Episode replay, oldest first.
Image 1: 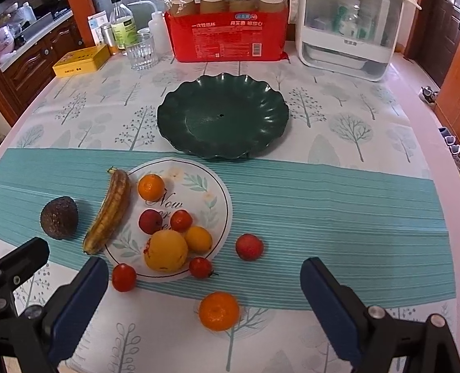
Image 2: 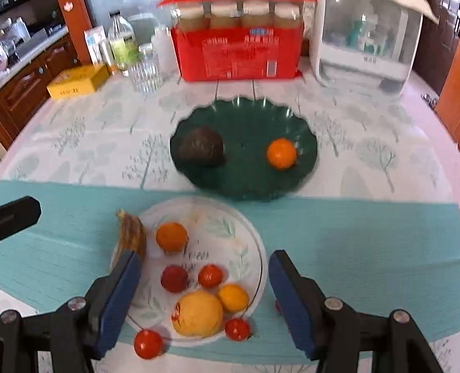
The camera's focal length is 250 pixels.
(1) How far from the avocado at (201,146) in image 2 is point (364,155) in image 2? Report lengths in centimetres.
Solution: 29.0 centimetres
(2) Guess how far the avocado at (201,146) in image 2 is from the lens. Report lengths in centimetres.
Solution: 35.5 centimetres
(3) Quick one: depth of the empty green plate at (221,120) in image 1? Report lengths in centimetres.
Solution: 44.8 centimetres
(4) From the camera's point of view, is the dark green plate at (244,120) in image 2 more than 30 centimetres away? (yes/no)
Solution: Yes
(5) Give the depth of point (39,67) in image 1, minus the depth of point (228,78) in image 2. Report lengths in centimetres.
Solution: 62.5 centimetres
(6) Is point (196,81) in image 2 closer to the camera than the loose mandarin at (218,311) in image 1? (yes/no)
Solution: No
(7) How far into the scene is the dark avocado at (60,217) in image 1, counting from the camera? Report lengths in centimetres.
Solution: 29.4 centimetres
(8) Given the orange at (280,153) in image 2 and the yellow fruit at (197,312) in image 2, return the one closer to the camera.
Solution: The yellow fruit
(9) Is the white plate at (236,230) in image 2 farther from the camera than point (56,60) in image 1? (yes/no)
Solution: No
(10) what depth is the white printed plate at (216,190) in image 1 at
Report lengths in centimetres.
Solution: 37.3 centimetres
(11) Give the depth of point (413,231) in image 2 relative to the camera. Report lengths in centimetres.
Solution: 31.1 centimetres
